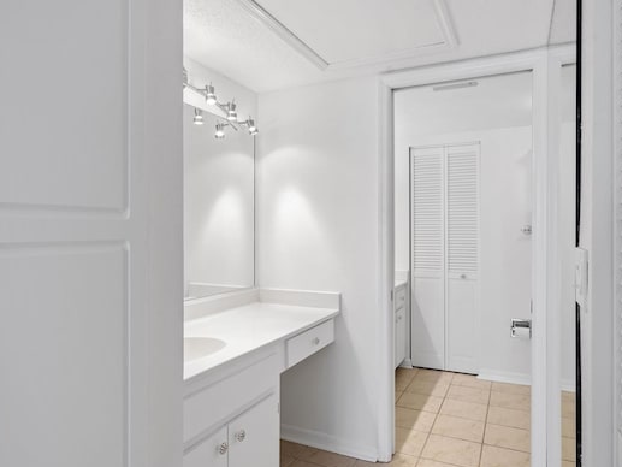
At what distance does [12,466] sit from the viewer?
70 centimetres

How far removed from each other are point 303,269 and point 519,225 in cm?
206

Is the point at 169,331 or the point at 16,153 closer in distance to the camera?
the point at 16,153

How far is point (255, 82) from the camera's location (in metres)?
2.65

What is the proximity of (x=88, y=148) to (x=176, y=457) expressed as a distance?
0.73 metres

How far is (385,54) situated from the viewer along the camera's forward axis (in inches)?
87.9

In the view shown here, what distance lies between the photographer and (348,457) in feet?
8.21

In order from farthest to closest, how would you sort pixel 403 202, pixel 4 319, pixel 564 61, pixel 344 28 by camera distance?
pixel 403 202
pixel 344 28
pixel 564 61
pixel 4 319

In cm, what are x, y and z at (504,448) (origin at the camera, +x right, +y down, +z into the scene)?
(117, 130, 257)

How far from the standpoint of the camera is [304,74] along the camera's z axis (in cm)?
250

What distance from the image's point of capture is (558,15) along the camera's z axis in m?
1.64

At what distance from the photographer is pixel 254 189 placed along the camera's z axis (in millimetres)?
2835

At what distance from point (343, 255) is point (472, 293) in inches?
72.4

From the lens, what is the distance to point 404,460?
245 centimetres

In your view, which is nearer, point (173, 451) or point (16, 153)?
point (16, 153)

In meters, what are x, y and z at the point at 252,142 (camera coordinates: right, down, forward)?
(-0.38, -0.59, 2.81)

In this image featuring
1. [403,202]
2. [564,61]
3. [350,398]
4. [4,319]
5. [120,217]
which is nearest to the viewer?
[4,319]

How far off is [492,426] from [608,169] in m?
2.59

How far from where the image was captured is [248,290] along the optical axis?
275 cm

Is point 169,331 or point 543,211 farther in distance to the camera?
point 543,211

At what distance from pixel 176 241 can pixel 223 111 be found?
5.40 ft

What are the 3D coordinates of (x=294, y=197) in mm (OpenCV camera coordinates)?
(-105, -225, 2729)

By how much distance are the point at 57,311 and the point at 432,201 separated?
11.8ft
